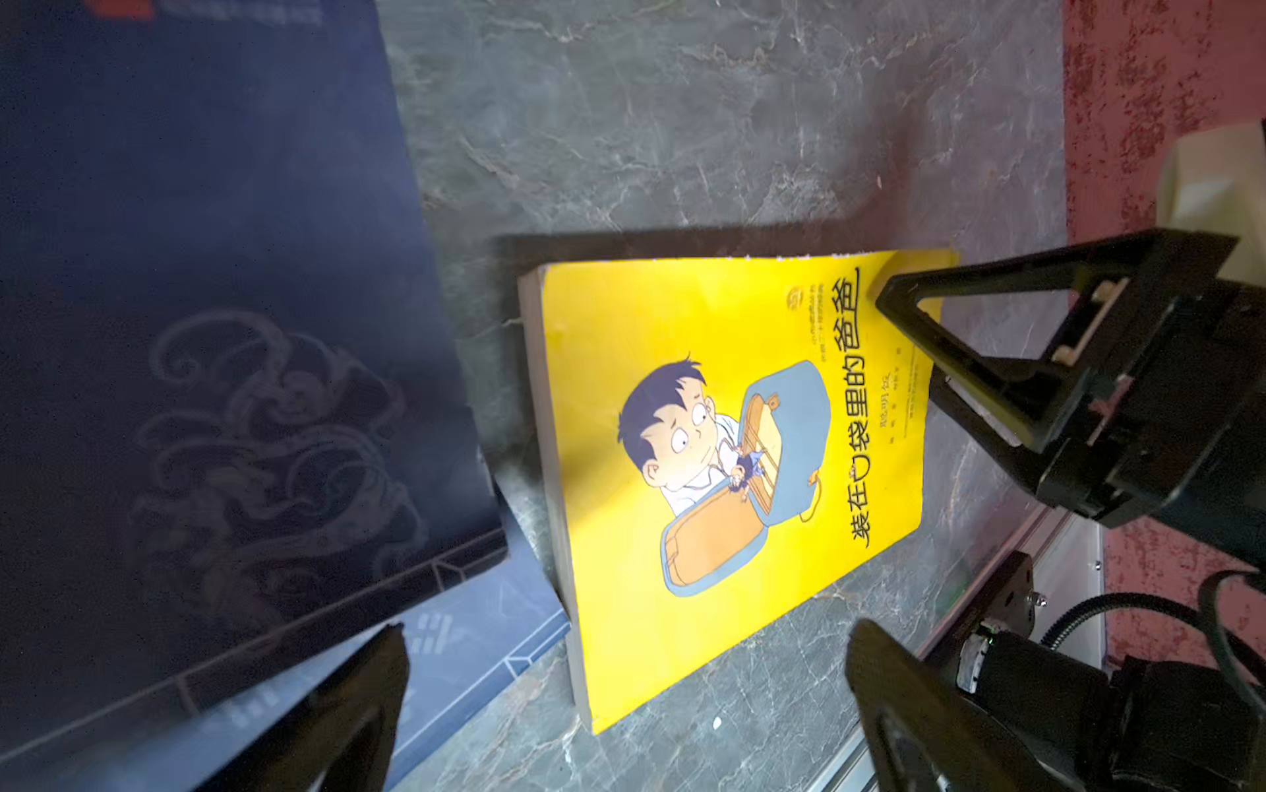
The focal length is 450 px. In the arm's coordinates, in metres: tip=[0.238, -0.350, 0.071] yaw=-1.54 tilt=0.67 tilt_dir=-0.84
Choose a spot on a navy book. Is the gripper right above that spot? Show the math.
Navy book: pixel (248, 485)
Going straight down, the gripper lands at: (538, 562)
Gap right in the image ≈ -0.066 m
Gap up in the image ≈ 0.033 m
Image right, in the arm's axes = (cos(yaw), sin(yaw)) = (cos(-1.54), sin(-1.54)) = (0.031, -1.000)
Image up, in the arm's axes = (-sin(yaw), cos(yaw)) = (1.000, 0.031)
Move = gap right × image right + gap up × image up = -0.066 × (0.031, -1.000) + 0.033 × (1.000, 0.031) = (0.031, 0.067) m
Target = tip + move = (0.238, -0.350) + (0.031, 0.067) = (0.269, -0.283) m
Distance to move = √(0.031² + 0.067²) = 0.074 m
Lined up (within 0.02 m)? 0.074 ≥ 0.02, so no
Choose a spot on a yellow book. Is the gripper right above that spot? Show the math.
Yellow book: pixel (732, 386)
Going straight down, the gripper lands at: (538, 562)
Gap right in the image ≈ 0.072 m
Gap up in the image ≈ 0.050 m
Image right, in the arm's axes = (cos(yaw), sin(yaw)) = (cos(-1.54), sin(-1.54)) = (0.031, -1.000)
Image up, in the arm's axes = (-sin(yaw), cos(yaw)) = (1.000, 0.031)
Move = gap right × image right + gap up × image up = 0.072 × (0.031, -1.000) + 0.050 × (1.000, 0.031) = (0.052, -0.070) m
Target = tip + move = (0.238, -0.350) + (0.052, -0.070) = (0.290, -0.420) m
Distance to move = √(0.052² + (-0.070)²) = 0.087 m
Lined up (within 0.02 m)? 0.087 ≥ 0.02, so no
